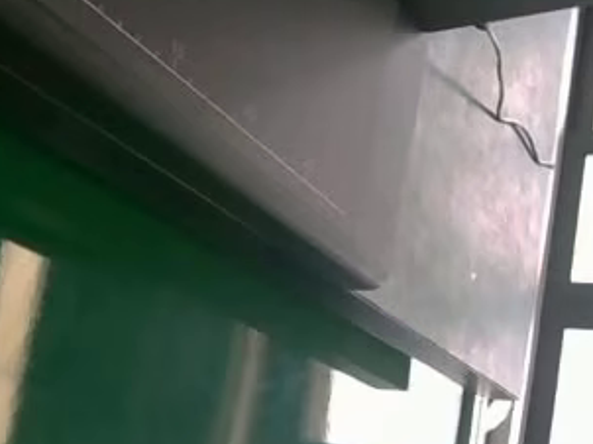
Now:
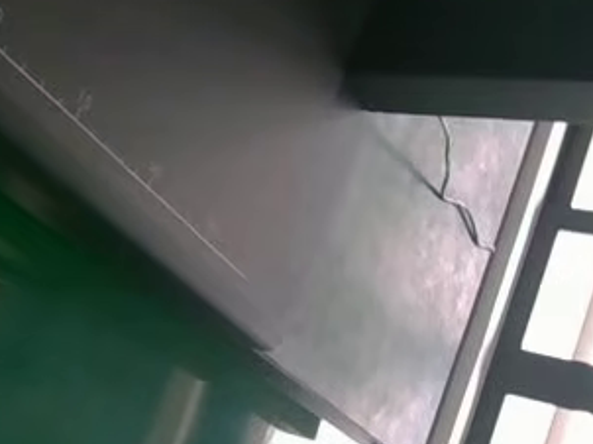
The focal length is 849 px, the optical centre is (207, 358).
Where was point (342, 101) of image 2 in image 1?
[401, 25]
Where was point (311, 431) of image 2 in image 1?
[401, 378]
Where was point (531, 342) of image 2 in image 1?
[578, 273]
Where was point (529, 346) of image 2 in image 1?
[577, 277]
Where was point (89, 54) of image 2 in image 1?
[174, 3]
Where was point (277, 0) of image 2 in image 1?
out of view
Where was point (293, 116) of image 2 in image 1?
[362, 46]
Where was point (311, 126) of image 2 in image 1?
[378, 54]
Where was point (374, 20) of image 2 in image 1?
out of view
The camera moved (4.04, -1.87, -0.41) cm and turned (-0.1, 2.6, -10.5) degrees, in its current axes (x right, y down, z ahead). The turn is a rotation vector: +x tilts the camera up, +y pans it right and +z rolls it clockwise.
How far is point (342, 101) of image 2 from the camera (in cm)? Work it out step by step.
In image 1: (401, 25)
Lens distortion: small
Without the rotation = (401, 25) rotated by (0.1, -2.6, 10.5) degrees = (418, 64)
Disparity in x = 418 - 342 = 76 px
Pixels from centre = 418 - 207 = 211 px
Depth = (focal length * move right - pixels from centre * move ahead) / disparity = (849 * 4.04 - 211 * (-0.41)) / 76 = (3429.96 - (-86.51)) / 76 = 3516.47 / 76 = 46.3 cm
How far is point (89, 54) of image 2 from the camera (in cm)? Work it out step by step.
In image 1: (174, 3)
Lens distortion: small
Without the rotation = (174, 3) rotated by (0.1, -2.6, 10.5) degrees = (201, -3)
Disparity in x = 201 - 89 = 112 px
Pixels from centre = 201 - 207 = -6 px
Depth = (focal length * move right - pixels from centre * move ahead) / disparity = (849 * 4.04 - (-6) * (-0.41)) / 112 = (3429.96 - 2.46) / 112 = 3427.5 / 112 = 30.6 cm
